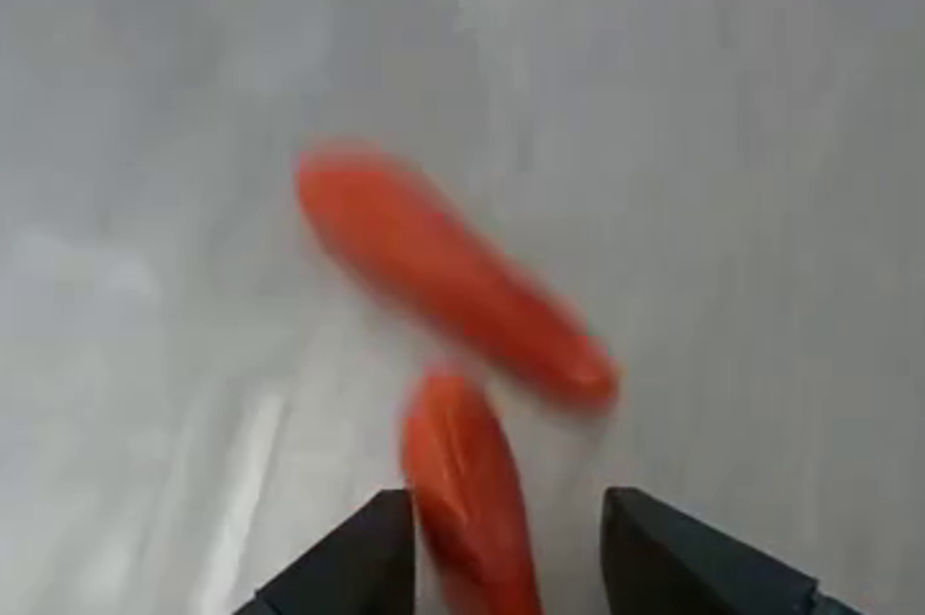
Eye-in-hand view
Would the orange-red chili pepper at (385, 221) make it through a 0.2 inches-wide passage? Yes or no?
No
